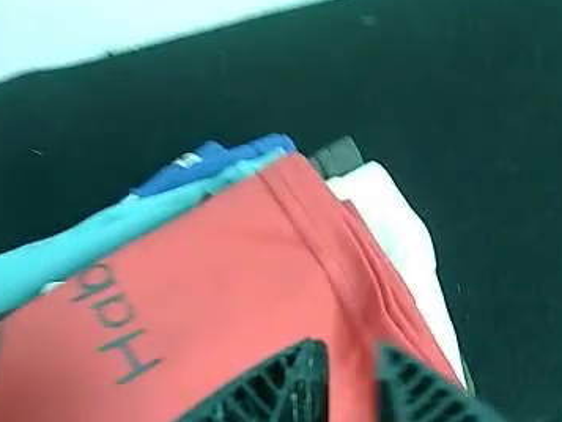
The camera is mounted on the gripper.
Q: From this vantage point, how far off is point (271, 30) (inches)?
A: ~18.4 inches
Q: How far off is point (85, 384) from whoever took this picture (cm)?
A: ~27.9 centimetres
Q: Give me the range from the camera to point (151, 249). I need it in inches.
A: ~11.9 inches
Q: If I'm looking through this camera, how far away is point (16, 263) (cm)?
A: ~33.9 centimetres
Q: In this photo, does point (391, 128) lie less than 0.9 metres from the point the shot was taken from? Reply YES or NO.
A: YES
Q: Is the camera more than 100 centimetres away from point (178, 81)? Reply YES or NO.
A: NO
